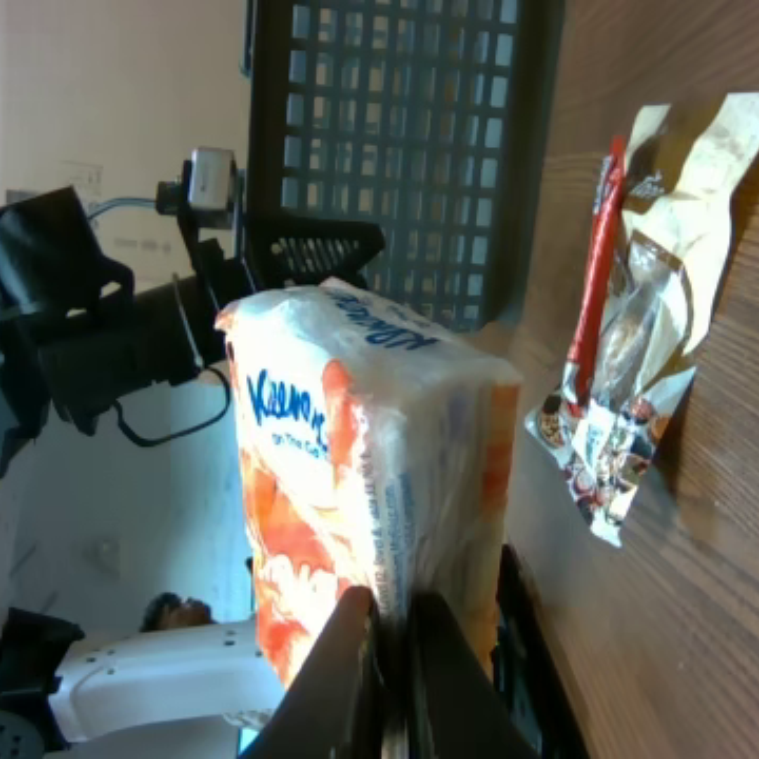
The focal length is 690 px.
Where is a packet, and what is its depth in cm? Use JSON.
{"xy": [601, 420], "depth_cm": 35.7}
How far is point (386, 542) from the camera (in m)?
0.089
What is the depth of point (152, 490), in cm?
422.3
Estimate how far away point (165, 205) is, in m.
0.447
